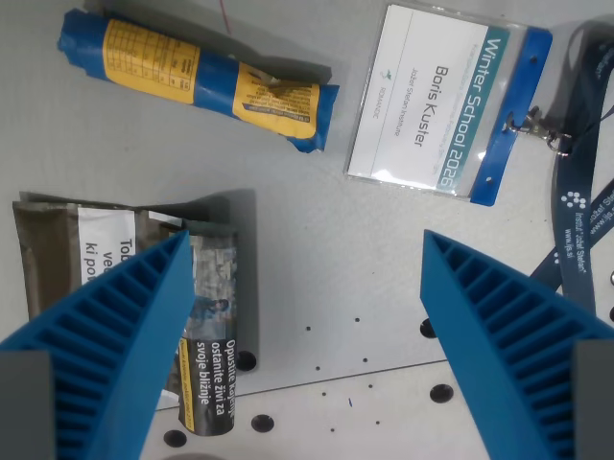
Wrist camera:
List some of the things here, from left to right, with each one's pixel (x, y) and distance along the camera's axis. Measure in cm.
blue plastic bag roll: [119, 52]; 30.7 cm
dark blue lanyard: [578, 223]; 38.0 cm

